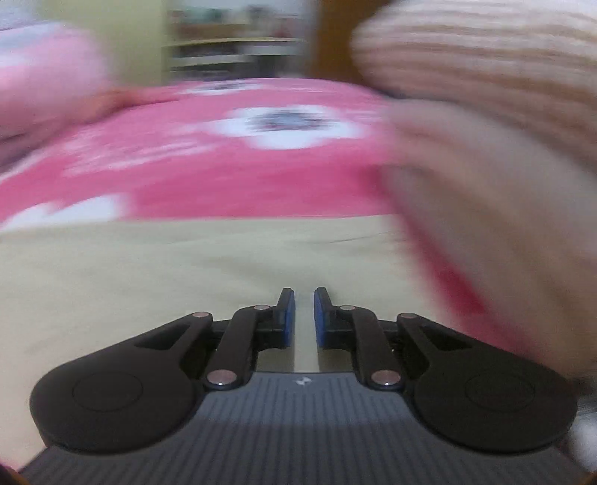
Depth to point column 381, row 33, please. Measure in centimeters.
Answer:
19.5
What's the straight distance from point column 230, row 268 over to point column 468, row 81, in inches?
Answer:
7.4
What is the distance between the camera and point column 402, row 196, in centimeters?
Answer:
27.5
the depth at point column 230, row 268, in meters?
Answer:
0.178
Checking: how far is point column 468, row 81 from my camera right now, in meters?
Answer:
0.123
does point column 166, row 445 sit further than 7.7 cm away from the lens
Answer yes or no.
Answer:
no
